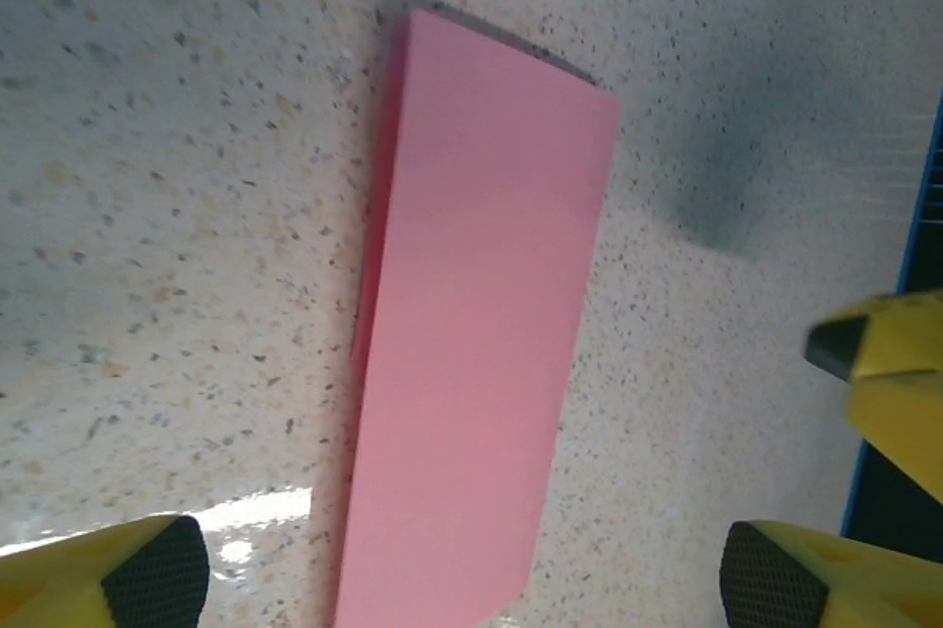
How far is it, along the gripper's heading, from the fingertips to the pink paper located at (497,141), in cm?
13.7 cm
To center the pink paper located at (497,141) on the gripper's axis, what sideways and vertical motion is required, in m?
0.010 m to the right / 0.035 m up
